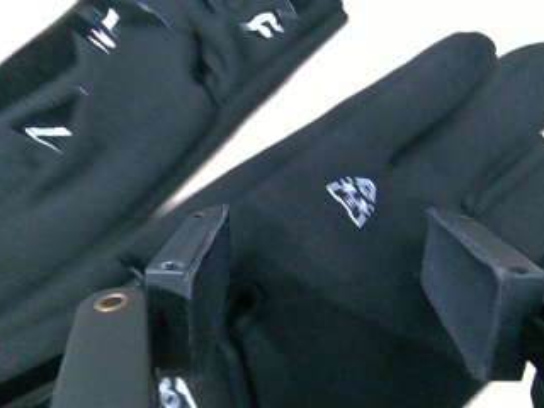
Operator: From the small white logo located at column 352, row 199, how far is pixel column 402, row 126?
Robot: About 29 mm, straight-line.
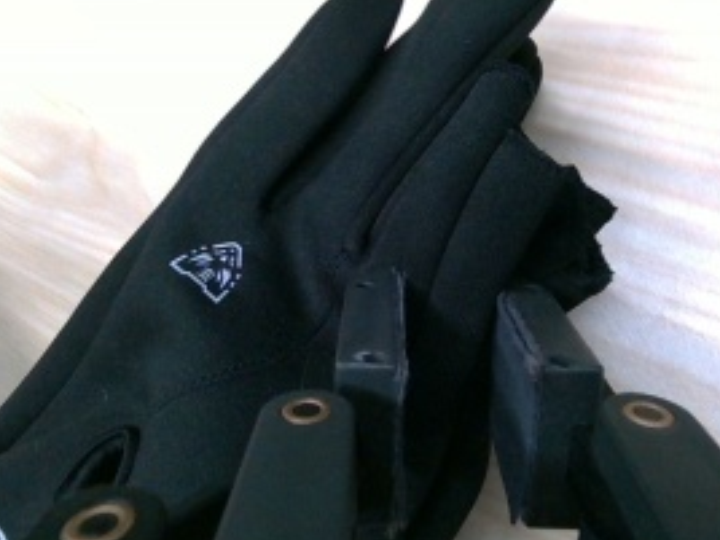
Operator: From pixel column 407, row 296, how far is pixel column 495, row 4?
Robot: About 56 mm, straight-line.
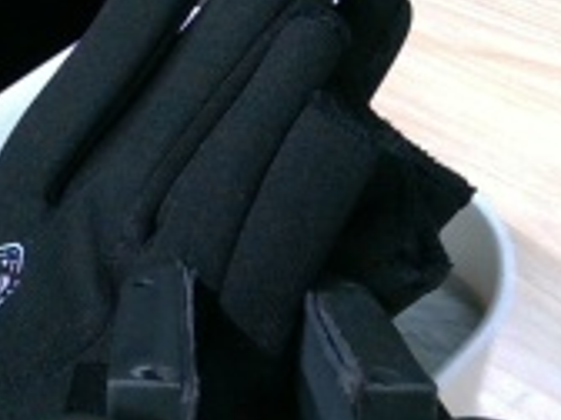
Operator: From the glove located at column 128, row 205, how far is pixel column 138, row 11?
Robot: About 35 mm, straight-line.
